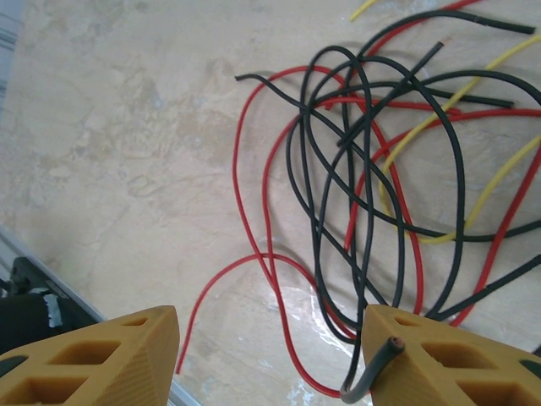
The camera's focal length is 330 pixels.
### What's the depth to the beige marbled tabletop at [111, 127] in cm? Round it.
Around 34 centimeters.

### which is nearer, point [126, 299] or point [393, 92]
Point [393, 92].

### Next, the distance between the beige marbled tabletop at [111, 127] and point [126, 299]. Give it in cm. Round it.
Around 17 centimeters.

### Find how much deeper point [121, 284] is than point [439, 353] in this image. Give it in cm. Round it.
Around 24 centimeters.

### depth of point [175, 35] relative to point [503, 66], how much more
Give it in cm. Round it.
Around 13 centimeters.

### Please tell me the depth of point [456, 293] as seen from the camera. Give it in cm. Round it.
Around 17 centimeters.

